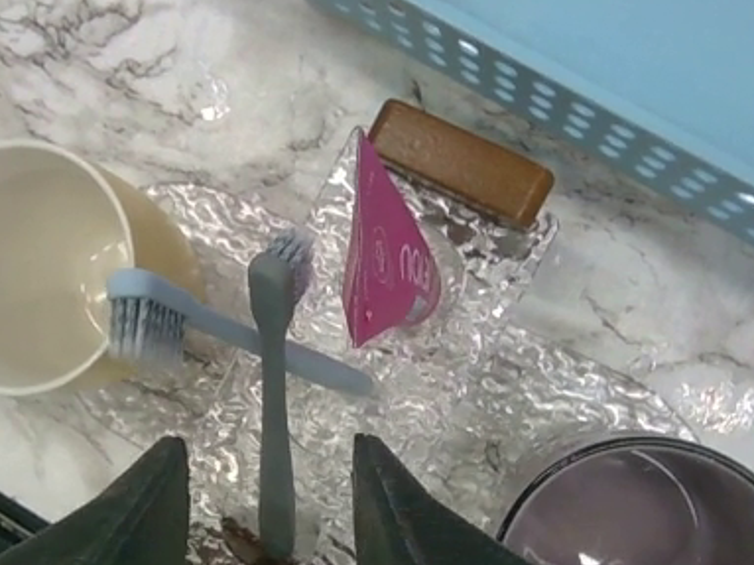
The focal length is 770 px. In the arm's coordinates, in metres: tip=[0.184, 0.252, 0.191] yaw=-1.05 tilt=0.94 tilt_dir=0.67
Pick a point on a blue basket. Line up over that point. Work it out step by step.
Blue basket: at (753, 16)
Spot straight below the gripper: (376, 424)
Offset right in the picture ≈ 0.149 m
Offset up in the picture ≈ 0.153 m
Picture right, in the arm's axes = (cos(yaw), sin(yaw)) = (cos(-1.05), sin(-1.05)) = (0.498, -0.867)
Picture up, in the arm's axes = (-sin(yaw), cos(yaw)) = (0.867, 0.498)
Move = offset right * picture right + offset up * picture up = 0.149 * (0.498, -0.867) + 0.153 * (0.867, 0.498) = (0.207, -0.053) m
New position = tip + move = (0.184, 0.252) + (0.207, -0.053) = (0.391, 0.199) m
Length of the move = sqrt(0.207^2 + (-0.053)^2) = 0.214 m
Already lined up (within 0.02 m)? 0.214 >= 0.02, so no
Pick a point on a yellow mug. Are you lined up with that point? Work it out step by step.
Yellow mug: at (22, 233)
Spot straight below the gripper: (376, 424)
Offset right in the picture ≈ -0.121 m
Offset up in the picture ≈ 0.074 m
Picture right, in the arm's axes = (cos(yaw), sin(yaw)) = (cos(-1.05), sin(-1.05)) = (0.498, -0.867)
Picture up, in the arm's axes = (-sin(yaw), cos(yaw)) = (0.867, 0.498)
Move = offset right * picture right + offset up * picture up = -0.121 * (0.498, -0.867) + 0.074 * (0.867, 0.498) = (0.004, 0.142) m
New position = tip + move = (0.184, 0.252) + (0.004, 0.142) = (0.188, 0.394) m
Length of the move = sqrt(0.004^2 + 0.142^2) = 0.142 m
Lined up (within 0.02 m)? 0.142 >= 0.02, so no
